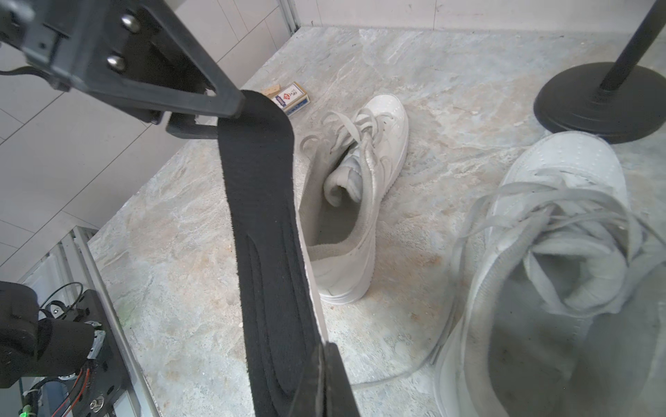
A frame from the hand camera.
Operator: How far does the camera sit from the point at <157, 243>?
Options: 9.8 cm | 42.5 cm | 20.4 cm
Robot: 42.5 cm
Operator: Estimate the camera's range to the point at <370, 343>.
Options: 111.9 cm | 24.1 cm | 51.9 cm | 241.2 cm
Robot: 24.1 cm
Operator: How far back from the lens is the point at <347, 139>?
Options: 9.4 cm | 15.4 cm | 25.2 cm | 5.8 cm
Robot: 25.2 cm
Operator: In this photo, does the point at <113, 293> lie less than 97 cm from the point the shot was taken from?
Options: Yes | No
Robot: Yes
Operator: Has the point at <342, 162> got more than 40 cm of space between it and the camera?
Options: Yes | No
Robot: No
